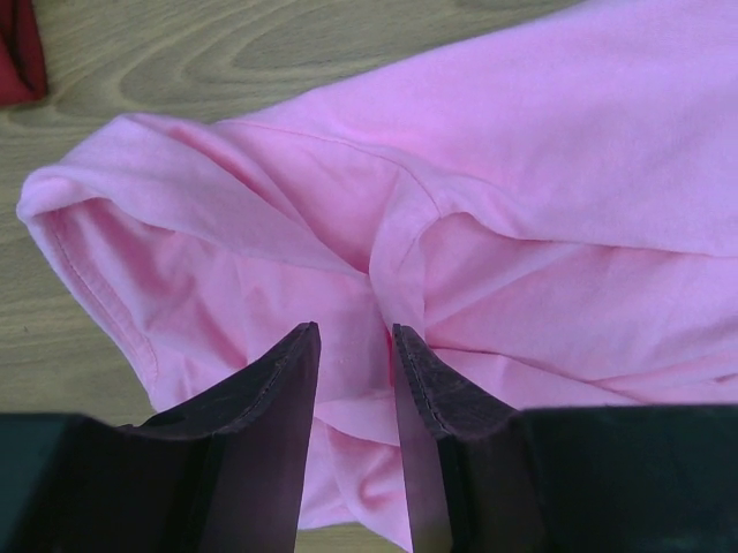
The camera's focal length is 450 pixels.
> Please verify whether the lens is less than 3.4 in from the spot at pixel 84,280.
No.
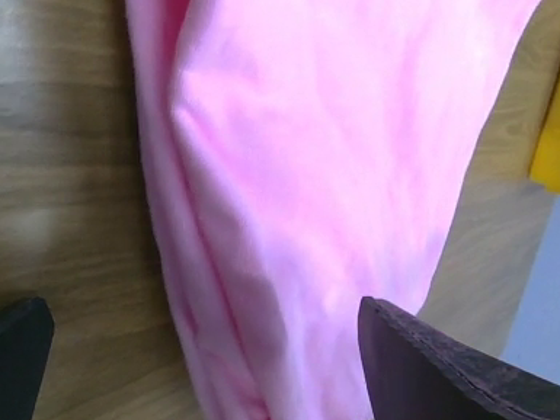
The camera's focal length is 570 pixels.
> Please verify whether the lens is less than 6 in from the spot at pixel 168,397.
No.
